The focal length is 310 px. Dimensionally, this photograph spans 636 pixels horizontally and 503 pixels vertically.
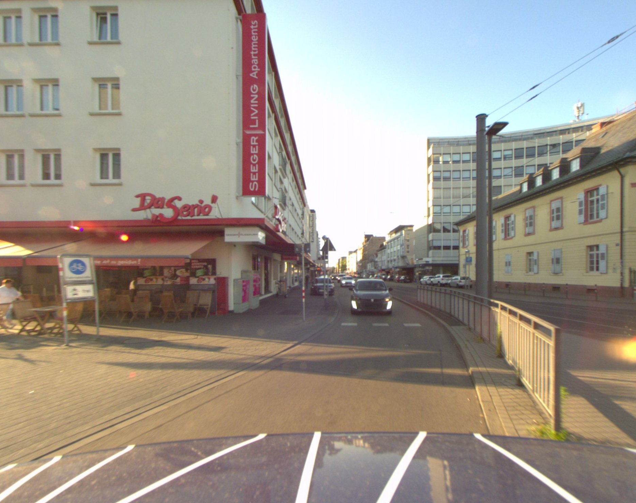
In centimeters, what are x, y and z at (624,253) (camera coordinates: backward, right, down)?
(-2026, 1987, 17)

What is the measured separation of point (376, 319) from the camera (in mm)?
12433

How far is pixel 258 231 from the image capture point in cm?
1115

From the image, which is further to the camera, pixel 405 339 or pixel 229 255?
pixel 229 255

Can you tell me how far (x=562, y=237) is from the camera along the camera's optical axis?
84.3ft

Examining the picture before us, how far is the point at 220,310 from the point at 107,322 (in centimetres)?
383

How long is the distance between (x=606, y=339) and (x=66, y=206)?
18.4 m

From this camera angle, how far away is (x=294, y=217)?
35.9 metres

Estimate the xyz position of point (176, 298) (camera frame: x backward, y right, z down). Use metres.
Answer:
(-11.84, -5.47, 1.82)

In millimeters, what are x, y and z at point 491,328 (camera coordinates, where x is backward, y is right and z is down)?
(-5791, 3270, 1471)

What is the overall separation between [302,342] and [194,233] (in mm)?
6820

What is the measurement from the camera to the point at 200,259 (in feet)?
40.6

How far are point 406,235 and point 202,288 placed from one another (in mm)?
72390

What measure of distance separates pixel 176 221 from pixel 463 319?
971 cm

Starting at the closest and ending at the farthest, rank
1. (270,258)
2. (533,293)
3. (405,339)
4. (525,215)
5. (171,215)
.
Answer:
(405,339) < (171,215) < (270,258) < (533,293) < (525,215)

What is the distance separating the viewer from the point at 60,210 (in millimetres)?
12698

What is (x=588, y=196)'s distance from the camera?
23.5 m

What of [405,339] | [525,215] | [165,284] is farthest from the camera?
[525,215]

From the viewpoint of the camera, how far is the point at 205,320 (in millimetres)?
11036

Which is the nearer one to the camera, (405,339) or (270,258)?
(405,339)

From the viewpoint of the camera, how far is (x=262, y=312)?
44.1 feet

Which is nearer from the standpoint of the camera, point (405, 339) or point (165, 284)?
point (405, 339)

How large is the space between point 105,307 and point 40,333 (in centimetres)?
271
